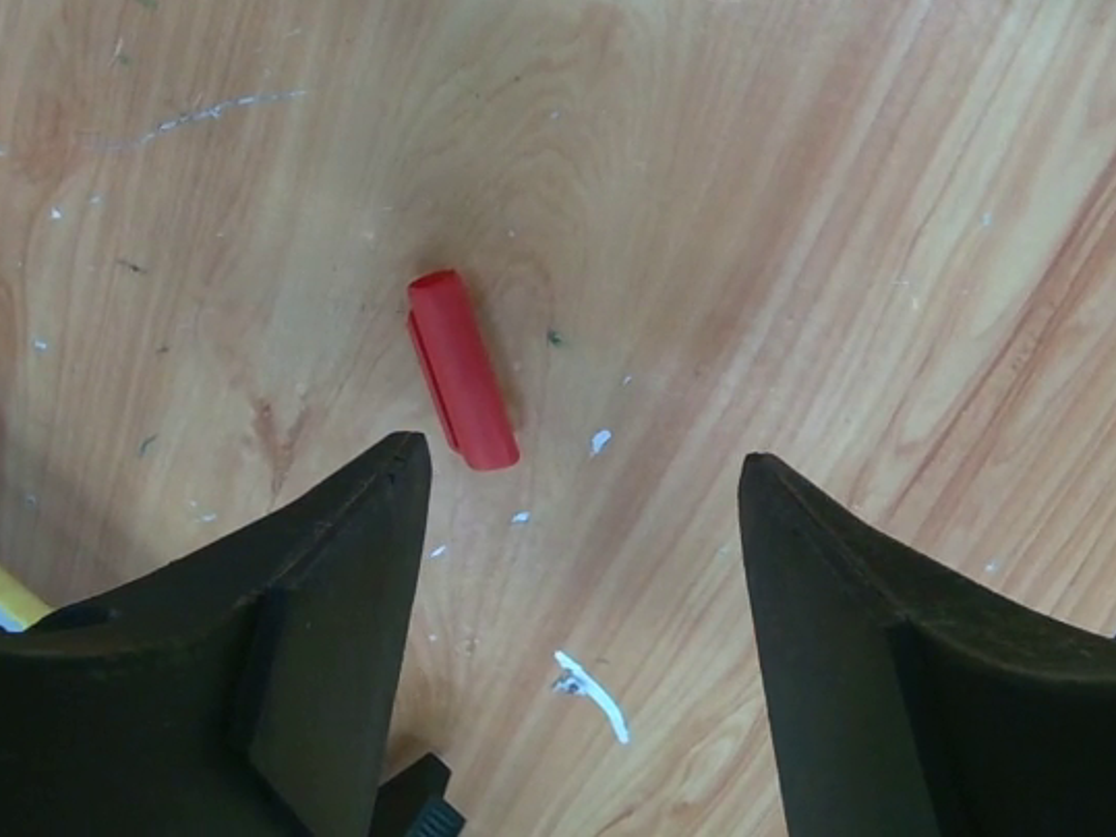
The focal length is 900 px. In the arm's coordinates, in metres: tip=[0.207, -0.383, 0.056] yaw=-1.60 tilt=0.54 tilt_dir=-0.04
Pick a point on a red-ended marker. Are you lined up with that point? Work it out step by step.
Red-ended marker: pixel (444, 328)
Spot straight below the gripper: (584, 370)
Error right in the picture ≈ -0.027 m
Error up in the picture ≈ 0.011 m
Picture right, in the arm's axes = (cos(yaw), sin(yaw)) = (cos(-1.60), sin(-1.60)) = (-0.029, -1.000)
Picture up, in the arm's axes = (-sin(yaw), cos(yaw)) = (1.000, -0.029)
Move = error right × picture right + error up × picture up = -0.027 × (-0.029, -1.000) + 0.011 × (1.000, -0.029) = (0.012, 0.027) m
Target = tip + move = (0.207, -0.383) + (0.012, 0.027) = (0.219, -0.356) m
Length of the move = √(0.012² + 0.027²) = 0.030 m
Lined up (within 0.02 m)? 0.030 ≥ 0.02, so no
